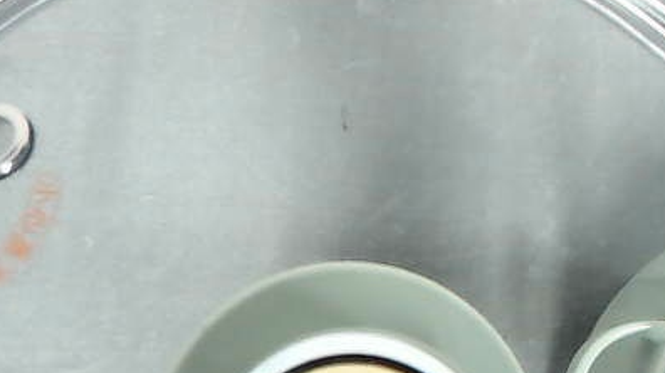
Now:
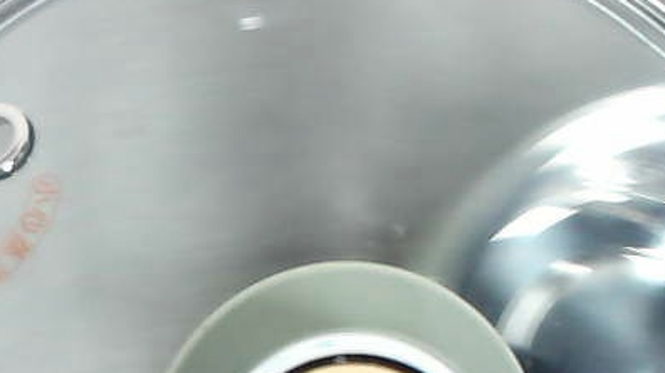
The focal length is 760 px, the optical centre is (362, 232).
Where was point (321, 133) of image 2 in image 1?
[529, 160]
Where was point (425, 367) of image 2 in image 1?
moved
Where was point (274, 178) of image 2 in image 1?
[477, 196]
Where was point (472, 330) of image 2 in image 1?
moved
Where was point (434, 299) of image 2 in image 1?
moved
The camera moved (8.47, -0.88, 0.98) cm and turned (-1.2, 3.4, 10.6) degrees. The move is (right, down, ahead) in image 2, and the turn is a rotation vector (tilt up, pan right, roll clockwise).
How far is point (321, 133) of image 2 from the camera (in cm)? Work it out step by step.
Match in image 1: (529, 160)
Lens distortion: small
Without the rotation = (529, 160) rotated by (1.2, -3.4, -10.6) degrees = (466, 120)
Parallax in x = 466 - 321 = 145 px
Pixels from centre = 466 - 362 = 104 px
Depth = (focal length * move right - pixels from centre * move ahead) / parallax = (760 * 8.47 - 104 * 0.98) / 145 = (6437.2 - 101.92) / 145 = 6335.28 / 145 = 43.7 cm
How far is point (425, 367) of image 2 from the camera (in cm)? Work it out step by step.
Match in image 1: it moved, so can't triangulate
Depth by eye ≈ 11.1 cm
